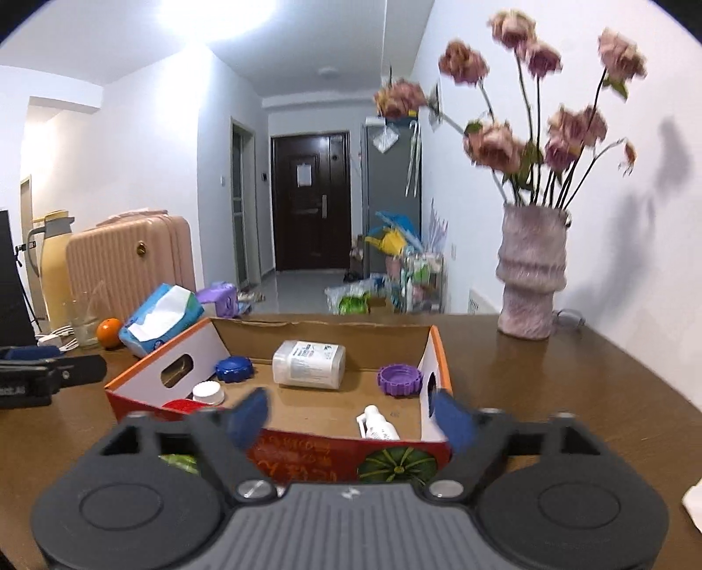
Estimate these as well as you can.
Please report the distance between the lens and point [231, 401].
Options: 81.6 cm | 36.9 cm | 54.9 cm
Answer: 36.9 cm
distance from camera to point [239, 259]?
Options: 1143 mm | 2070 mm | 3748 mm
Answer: 3748 mm
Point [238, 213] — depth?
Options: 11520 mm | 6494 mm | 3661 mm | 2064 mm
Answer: 3661 mm
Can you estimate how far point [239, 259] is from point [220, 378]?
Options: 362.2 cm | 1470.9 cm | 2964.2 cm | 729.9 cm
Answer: 362.2 cm
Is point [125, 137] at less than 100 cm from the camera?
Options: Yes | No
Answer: No
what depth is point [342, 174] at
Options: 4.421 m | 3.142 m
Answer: 4.421 m
